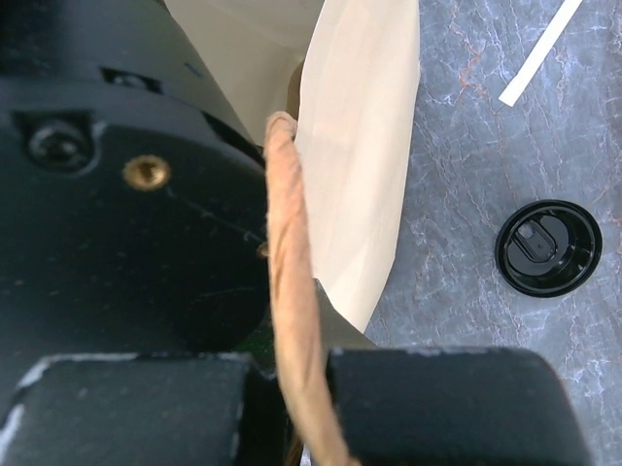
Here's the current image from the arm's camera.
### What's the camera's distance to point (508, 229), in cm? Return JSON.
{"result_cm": 33.6}

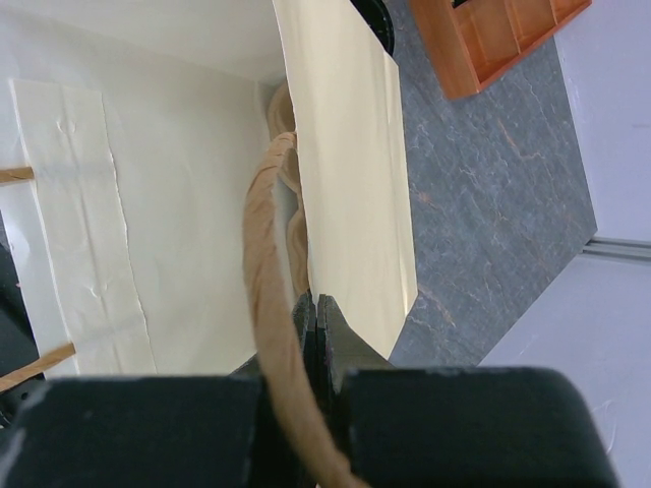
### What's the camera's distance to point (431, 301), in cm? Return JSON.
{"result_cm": 51.1}

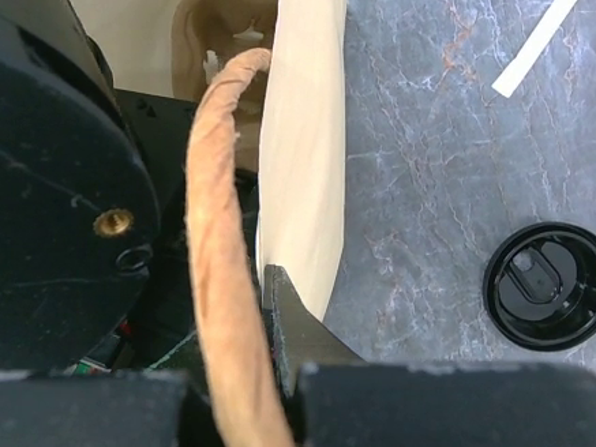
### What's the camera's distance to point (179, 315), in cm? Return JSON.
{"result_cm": 15.6}

